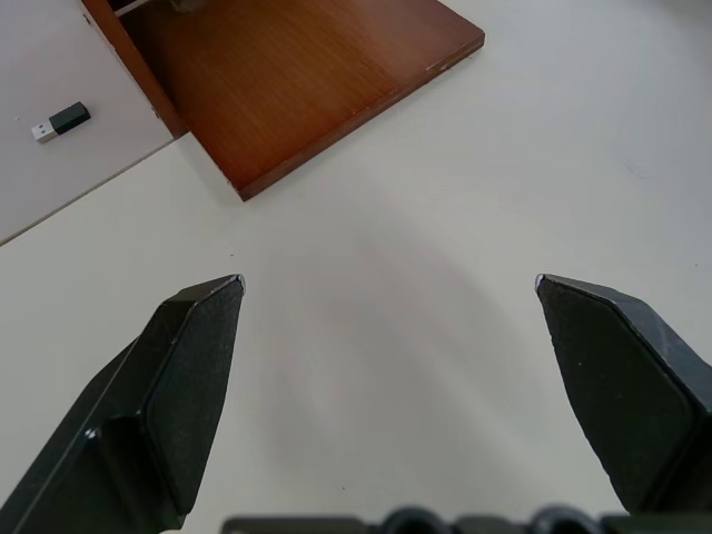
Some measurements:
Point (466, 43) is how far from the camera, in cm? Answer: 24.7cm
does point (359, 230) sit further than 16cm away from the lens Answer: yes
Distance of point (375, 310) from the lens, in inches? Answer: 7.3in
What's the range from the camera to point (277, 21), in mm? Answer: 282mm
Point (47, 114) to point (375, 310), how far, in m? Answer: 0.258m
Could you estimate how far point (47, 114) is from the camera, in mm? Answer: 280mm
